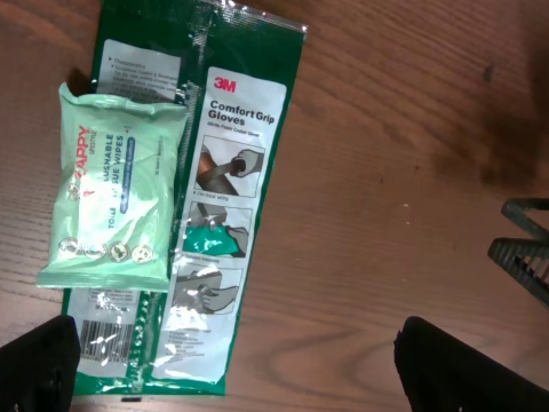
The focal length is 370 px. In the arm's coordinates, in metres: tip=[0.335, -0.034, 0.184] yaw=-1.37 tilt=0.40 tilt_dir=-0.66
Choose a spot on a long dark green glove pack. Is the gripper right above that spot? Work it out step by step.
Long dark green glove pack: at (203, 55)
Spot straight below the gripper: (161, 211)
Gap right in the picture ≈ 0.032 m
Gap up in the picture ≈ 0.103 m
Picture right, in the arm's axes = (cos(yaw), sin(yaw)) = (cos(-1.37), sin(-1.37)) = (0.199, -0.980)
Picture up, in the arm's axes = (-sin(yaw), cos(yaw)) = (0.980, 0.199)
Move = gap right × picture right + gap up × picture up = 0.032 × (0.199, -0.980) + 0.103 × (0.980, 0.199) = (0.107, -0.011) m
Target = tip + move = (0.335, -0.034) + (0.107, -0.011) = (0.442, -0.045) m
Length of the move = √(0.107² + (-0.011)²) = 0.108 m
Lined up (within 0.02 m)? 0.108 ≥ 0.02, so no
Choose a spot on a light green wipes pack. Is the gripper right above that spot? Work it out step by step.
Light green wipes pack: at (121, 133)
Spot straight below the gripper: (161, 211)
Gap right in the picture ≈ -0.022 m
Gap up in the picture ≈ 0.050 m
Picture right, in the arm's axes = (cos(yaw), sin(yaw)) = (cos(-1.37), sin(-1.37)) = (0.199, -0.980)
Picture up, in the arm's axes = (-sin(yaw), cos(yaw)) = (0.980, 0.199)
Move = gap right × picture right + gap up × picture up = -0.022 × (0.199, -0.980) + 0.050 × (0.980, 0.199) = (0.045, 0.032) m
Target = tip + move = (0.335, -0.034) + (0.045, 0.032) = (0.380, -0.002) m
Length of the move = √(0.045² + 0.032²) = 0.055 m
Lined up (within 0.02 m)? 0.055 ≥ 0.02, so no
